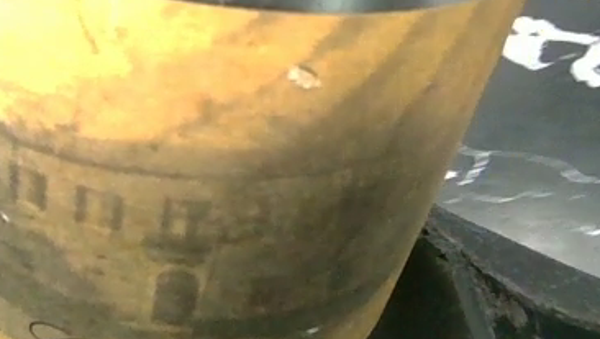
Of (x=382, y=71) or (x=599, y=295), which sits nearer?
(x=382, y=71)

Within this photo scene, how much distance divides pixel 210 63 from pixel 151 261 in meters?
0.024

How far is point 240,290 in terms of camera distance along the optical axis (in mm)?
77

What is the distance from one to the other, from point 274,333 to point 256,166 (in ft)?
0.086

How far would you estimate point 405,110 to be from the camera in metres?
0.069

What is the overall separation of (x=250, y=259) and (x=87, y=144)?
0.83 inches

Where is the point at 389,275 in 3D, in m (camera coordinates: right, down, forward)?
(0.011, 0.013, 0.096)

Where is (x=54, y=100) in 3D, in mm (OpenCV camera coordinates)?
(-22, -6, 62)

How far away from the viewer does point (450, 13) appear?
64mm

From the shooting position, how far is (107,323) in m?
0.079

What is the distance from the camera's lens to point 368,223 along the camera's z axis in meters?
0.079

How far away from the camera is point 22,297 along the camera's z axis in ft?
0.260

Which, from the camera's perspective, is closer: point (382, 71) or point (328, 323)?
point (382, 71)

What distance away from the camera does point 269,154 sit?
0.217 ft

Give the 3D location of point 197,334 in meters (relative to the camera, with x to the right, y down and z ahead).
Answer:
(-0.012, 0.018, 0.081)

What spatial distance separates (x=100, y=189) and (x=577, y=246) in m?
0.275

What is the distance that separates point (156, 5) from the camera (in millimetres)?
55

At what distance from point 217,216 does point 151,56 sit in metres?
0.019

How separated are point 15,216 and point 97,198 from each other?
0.037 feet

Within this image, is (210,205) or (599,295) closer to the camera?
(210,205)

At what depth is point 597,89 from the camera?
1.081 feet
